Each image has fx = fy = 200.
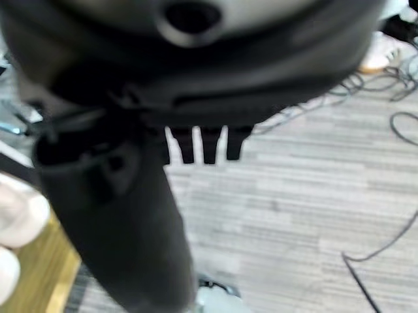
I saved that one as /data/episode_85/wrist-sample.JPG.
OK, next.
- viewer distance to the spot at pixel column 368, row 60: 771mm
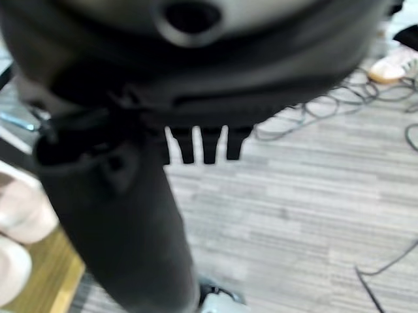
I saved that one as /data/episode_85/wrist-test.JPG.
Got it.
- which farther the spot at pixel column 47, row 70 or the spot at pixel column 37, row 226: The spot at pixel column 37, row 226
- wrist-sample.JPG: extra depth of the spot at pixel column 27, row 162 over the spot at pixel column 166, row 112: 255mm
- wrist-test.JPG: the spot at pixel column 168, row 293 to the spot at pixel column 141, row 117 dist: 82mm
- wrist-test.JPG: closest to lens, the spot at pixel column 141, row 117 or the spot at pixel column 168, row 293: The spot at pixel column 141, row 117
